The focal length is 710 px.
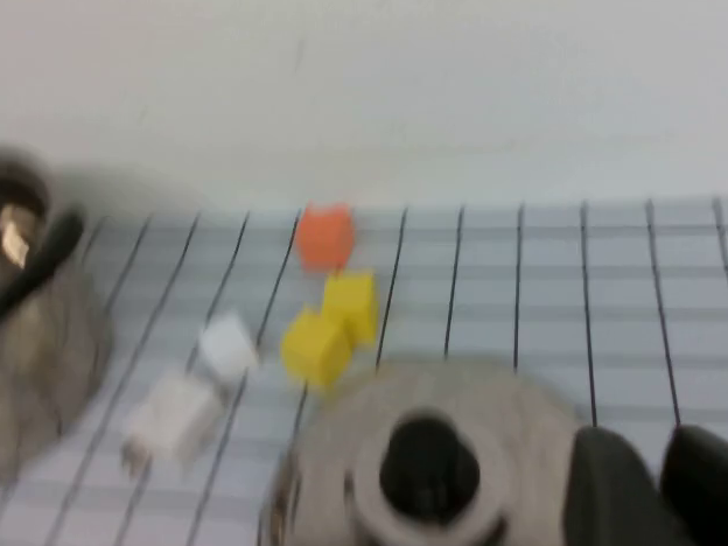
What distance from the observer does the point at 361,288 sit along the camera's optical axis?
1.674 ft

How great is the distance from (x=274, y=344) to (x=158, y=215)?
205mm

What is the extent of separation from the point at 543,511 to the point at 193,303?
329 mm

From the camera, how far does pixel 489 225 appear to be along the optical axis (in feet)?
1.920

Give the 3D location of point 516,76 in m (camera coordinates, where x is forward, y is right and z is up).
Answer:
(0.507, 0.108, 0.139)

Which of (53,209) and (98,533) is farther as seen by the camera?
(53,209)

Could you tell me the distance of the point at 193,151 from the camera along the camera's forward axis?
0.597 m

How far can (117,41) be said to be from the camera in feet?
1.757

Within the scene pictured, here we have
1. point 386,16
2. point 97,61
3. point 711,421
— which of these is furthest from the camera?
point 97,61

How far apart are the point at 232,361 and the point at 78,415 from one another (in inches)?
4.86

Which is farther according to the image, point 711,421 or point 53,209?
point 53,209

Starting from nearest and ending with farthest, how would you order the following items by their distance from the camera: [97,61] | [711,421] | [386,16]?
[711,421] < [386,16] < [97,61]

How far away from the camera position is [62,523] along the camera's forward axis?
1.512ft

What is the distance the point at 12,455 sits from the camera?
1.568ft

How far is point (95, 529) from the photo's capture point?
45.4 cm

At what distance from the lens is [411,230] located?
59.6 centimetres

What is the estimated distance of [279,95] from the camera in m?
0.546

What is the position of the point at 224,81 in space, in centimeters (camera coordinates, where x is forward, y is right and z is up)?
(54.5, -10.6, 14.6)

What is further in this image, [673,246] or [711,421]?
[673,246]

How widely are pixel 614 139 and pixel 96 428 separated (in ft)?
1.424

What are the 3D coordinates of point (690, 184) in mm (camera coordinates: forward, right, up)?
(552, 250, 68)

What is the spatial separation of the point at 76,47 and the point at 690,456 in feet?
1.806

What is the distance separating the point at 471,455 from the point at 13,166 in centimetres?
41.7
